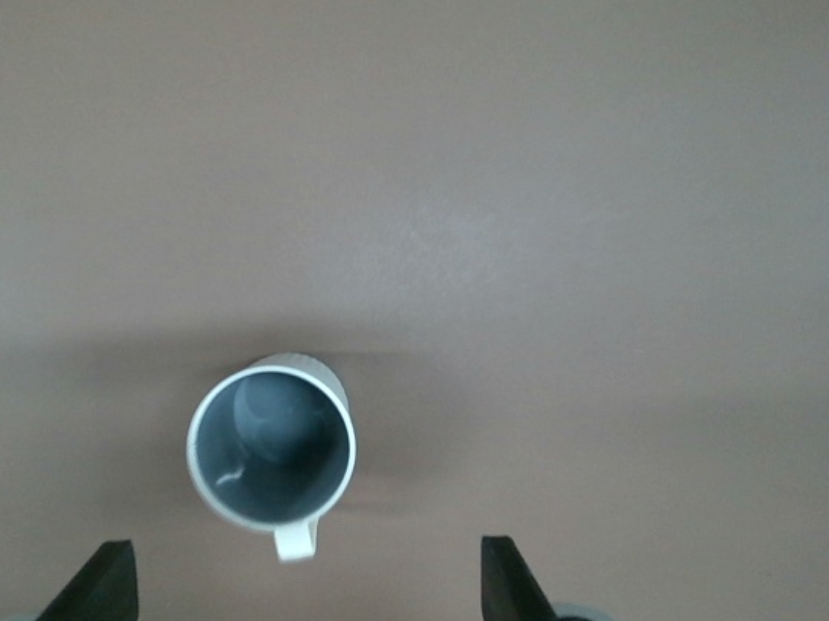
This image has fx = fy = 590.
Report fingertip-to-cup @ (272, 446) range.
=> From the end effector fingertips to the cup @ (272, 446) it is 0.219 m.
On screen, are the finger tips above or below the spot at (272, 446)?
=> In the image, the finger tips are below the spot at (272, 446).
